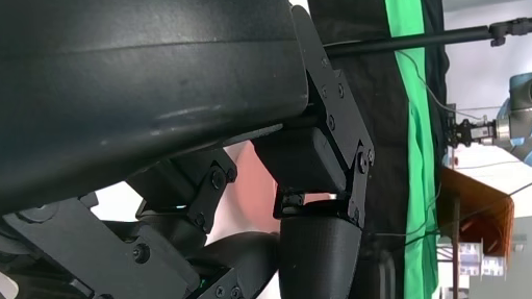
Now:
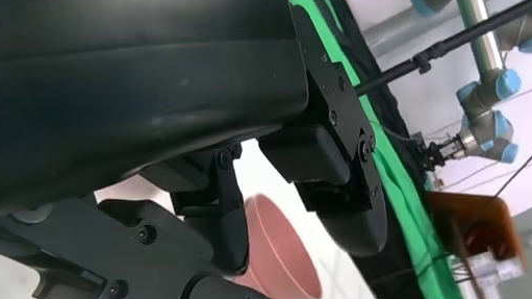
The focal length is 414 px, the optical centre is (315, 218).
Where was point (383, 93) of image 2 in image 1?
[439, 52]
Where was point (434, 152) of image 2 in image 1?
[464, 130]
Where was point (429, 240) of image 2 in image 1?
[429, 213]
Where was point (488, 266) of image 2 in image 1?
[475, 256]
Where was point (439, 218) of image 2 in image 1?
[444, 195]
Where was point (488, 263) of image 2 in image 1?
[476, 254]
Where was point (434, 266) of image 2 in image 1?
[424, 239]
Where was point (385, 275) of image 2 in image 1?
[378, 232]
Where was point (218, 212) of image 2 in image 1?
moved
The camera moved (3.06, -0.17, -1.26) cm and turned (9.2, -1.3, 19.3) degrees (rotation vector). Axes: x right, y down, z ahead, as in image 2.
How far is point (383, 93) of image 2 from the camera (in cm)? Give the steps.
In image 1: (439, 52)
Lens distortion: small
With the camera's turn undone = (439, 52) rotated by (-9.2, 1.3, -19.3) degrees = (394, 92)
Shift in x = 394 - 383 = 11 px
Pixels from centre = 394 - 315 = 79 px
Depth = (focal length · move right - pixels from centre · move ahead) / shift = (414 · 3.06 - 79 · (-1.26)) / 11 = (1266.84 - (-99.54)) / 11 = 1366.38 / 11 = 124.2 cm
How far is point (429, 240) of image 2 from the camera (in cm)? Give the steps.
In image 1: (429, 213)
Lens distortion: small
With the camera's turn undone = (429, 213) rotated by (-9.2, 1.3, -19.3) degrees = (442, 239)
Shift in x = 442 - 429 = 13 px
Pixels from centre = 442 - 315 = 127 px
Depth = (focal length · move right - pixels from centre · move ahead) / shift = (414 · 3.06 - 127 · (-1.26)) / 13 = (1266.84 - (-160.02)) / 13 = 1426.86 / 13 = 109.8 cm
